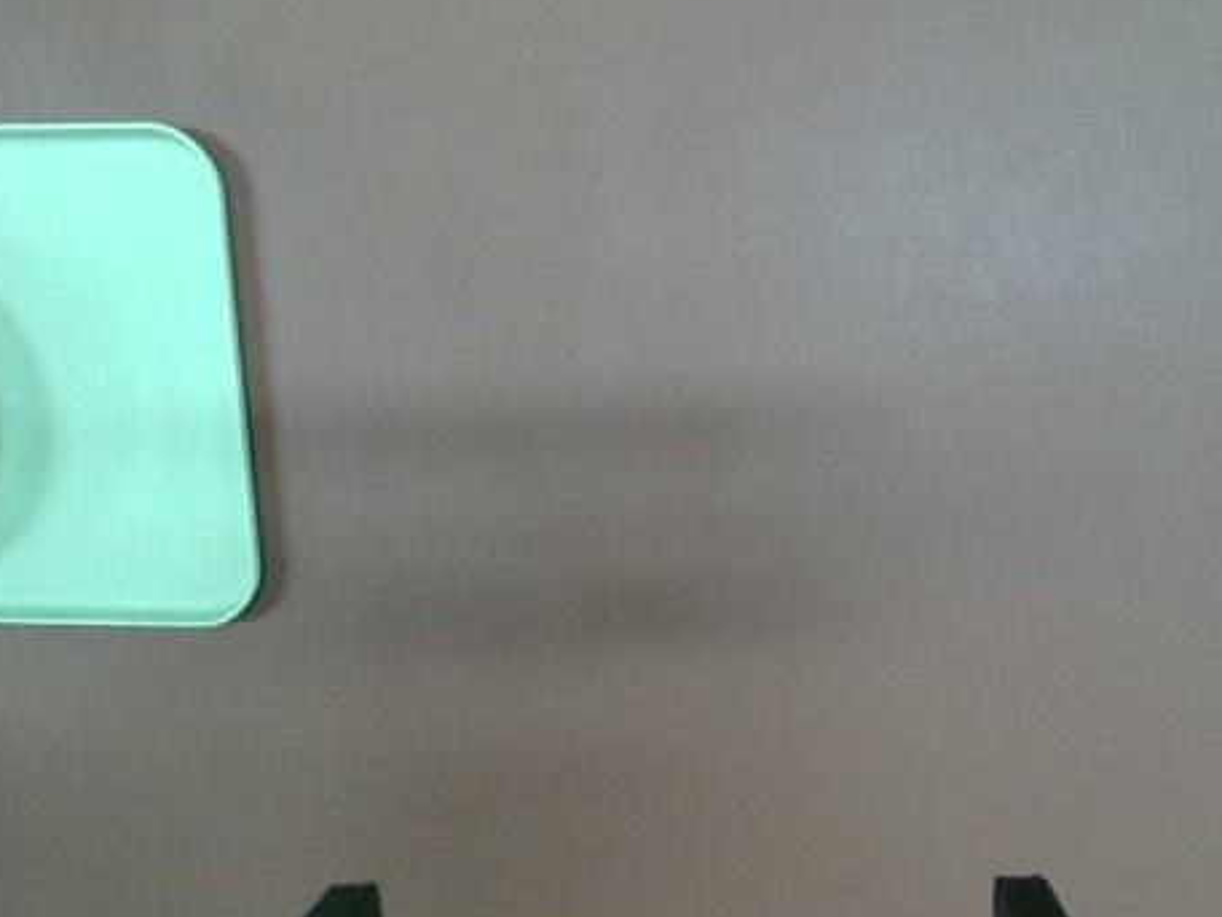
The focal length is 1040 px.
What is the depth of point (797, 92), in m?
0.505
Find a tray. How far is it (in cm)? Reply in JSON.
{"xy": [65, 248], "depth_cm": 54.3}
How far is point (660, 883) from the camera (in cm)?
59.7
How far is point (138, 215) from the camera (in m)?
0.537
